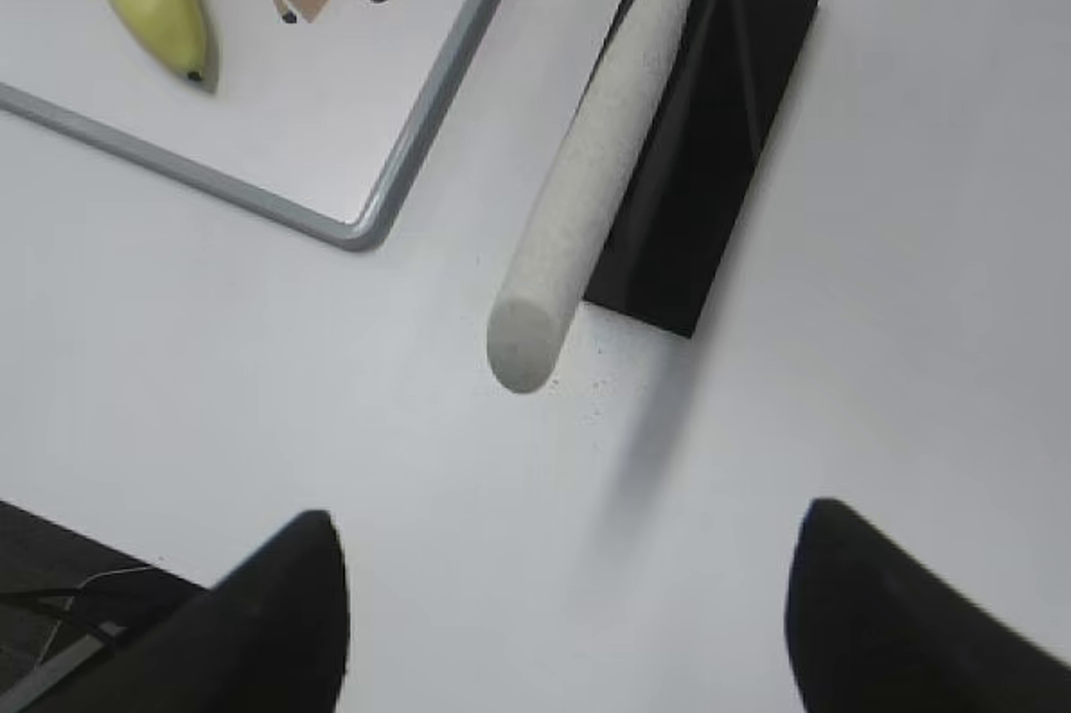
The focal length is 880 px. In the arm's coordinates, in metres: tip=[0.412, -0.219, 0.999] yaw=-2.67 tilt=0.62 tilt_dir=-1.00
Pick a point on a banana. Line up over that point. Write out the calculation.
Banana: at (166, 22)
Going straight down, the gripper lands at: (601, 564)
Gap right in the image ~ -0.171 m
Gap up in the image ~ 0.215 m
Image right, in the arm's axes = (cos(yaw), sin(yaw)) = (cos(-2.67), sin(-2.67)) = (-0.891, -0.454)
Image up, in the arm's axes = (-sin(yaw), cos(yaw)) = (0.454, -0.891)
Move = gap right * image right + gap up * image up = -0.171 * (-0.891, -0.454) + 0.215 * (0.454, -0.891) = (0.250, -0.114) m
Target = tip + move = (0.412, -0.219) + (0.250, -0.114) = (0.662, -0.333) m
Distance to move = sqrt(0.250**2 + (-0.114)**2) = 0.275 m
Lined up before the move (within 0.02 m)? 0.275 >= 0.02, so no
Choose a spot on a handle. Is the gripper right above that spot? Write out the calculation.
Handle: at (577, 205)
Going straight down, the gripper lands at: (601, 564)
Gap right in the image ~ -0.002 m
Gap up in the image ~ 0.086 m
Image right, in the arm's axes = (cos(yaw), sin(yaw)) = (cos(-2.67), sin(-2.67)) = (-0.891, -0.454)
Image up, in the arm's axes = (-sin(yaw), cos(yaw)) = (0.454, -0.891)
Move = gap right * image right + gap up * image up = -0.002 * (-0.891, -0.454) + 0.086 * (0.454, -0.891) = (0.041, -0.076) m
Target = tip + move = (0.412, -0.219) + (0.041, -0.076) = (0.453, -0.295) m
Distance to move = sqrt(0.041**2 + (-0.076)**2) = 0.086 m
Lined up (within 0.02 m)? 0.086 >= 0.02, so no
